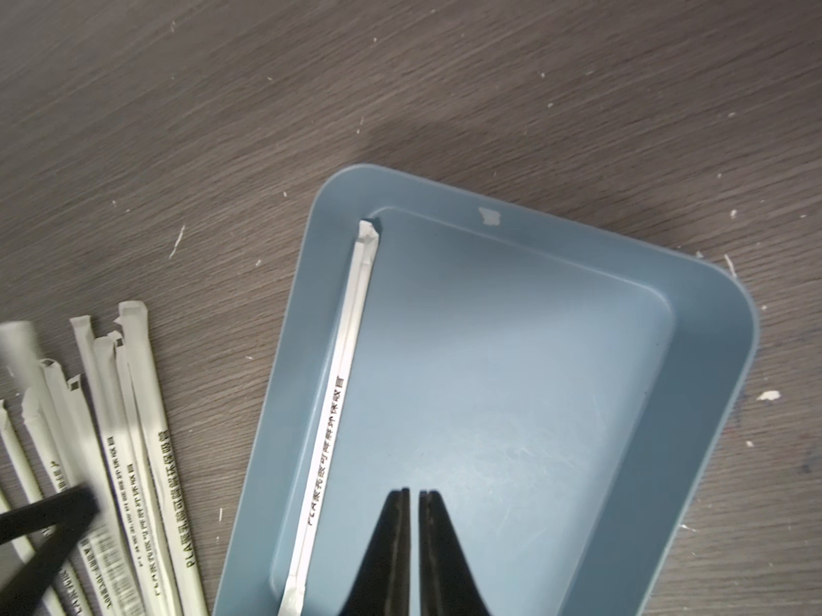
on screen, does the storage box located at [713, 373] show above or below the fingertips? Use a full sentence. The storage box located at [713, 373] appears above the fingertips in the picture.
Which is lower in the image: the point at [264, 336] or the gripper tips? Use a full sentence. The gripper tips are lower in the image.
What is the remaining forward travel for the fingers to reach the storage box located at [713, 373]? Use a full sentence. The fingertips would come level with the storage box located at [713, 373] after a forward move of 0.055 m.
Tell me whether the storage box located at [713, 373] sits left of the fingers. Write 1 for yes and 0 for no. 0
